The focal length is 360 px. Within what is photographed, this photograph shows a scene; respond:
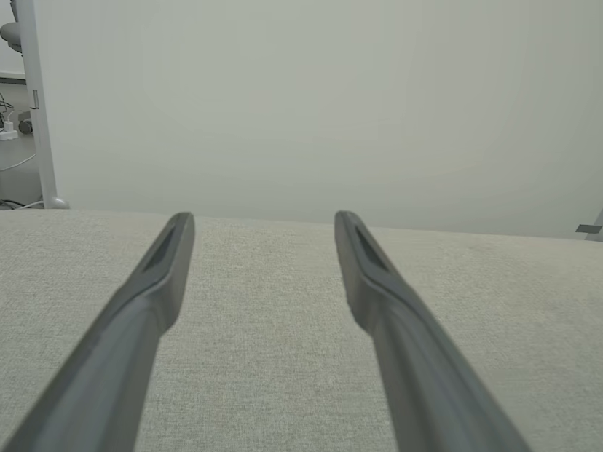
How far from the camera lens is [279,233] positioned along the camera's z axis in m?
0.46

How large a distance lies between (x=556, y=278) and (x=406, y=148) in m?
0.33

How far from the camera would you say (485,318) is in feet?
1.22

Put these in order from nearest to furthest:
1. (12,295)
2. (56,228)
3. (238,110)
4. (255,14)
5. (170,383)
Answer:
(170,383)
(12,295)
(56,228)
(255,14)
(238,110)

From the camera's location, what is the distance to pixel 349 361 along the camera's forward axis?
0.29 meters

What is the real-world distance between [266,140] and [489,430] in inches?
24.95

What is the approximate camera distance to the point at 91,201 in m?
0.67

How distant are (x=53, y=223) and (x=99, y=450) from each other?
43.5 centimetres

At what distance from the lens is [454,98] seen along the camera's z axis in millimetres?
669

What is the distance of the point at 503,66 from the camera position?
0.65 meters

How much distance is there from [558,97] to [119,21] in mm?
790

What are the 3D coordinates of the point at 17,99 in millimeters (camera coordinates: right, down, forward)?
(-1801, -803, 1948)

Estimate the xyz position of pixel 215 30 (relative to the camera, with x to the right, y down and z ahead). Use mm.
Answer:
(-138, -319, 544)

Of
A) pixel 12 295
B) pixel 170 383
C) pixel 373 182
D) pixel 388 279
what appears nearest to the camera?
pixel 388 279

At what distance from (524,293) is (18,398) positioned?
477 millimetres

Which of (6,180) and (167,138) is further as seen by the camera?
(6,180)

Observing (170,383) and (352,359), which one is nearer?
(170,383)

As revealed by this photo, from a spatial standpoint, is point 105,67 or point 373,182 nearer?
point 105,67

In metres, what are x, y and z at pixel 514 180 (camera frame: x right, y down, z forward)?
(0.430, -0.096, 0.781)

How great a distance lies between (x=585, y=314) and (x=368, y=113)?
0.42 m

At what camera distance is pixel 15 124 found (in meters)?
1.63

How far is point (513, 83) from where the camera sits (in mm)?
669

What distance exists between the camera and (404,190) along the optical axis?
754 mm
